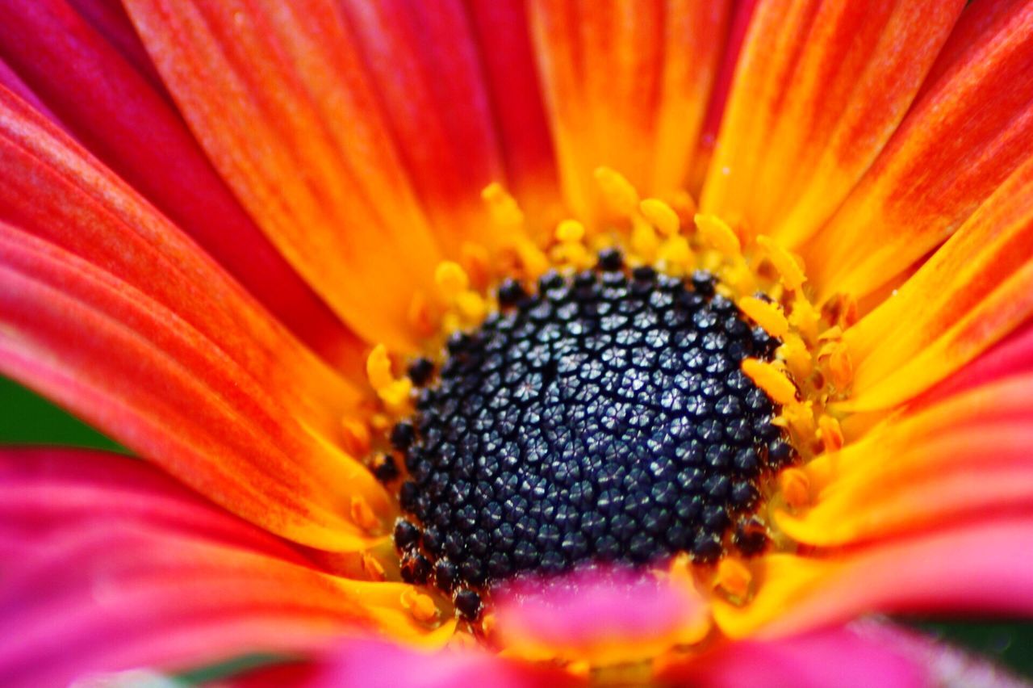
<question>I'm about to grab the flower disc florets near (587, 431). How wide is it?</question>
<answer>~15 millimetres.</answer>
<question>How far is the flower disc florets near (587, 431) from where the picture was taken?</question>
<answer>~74 millimetres.</answer>
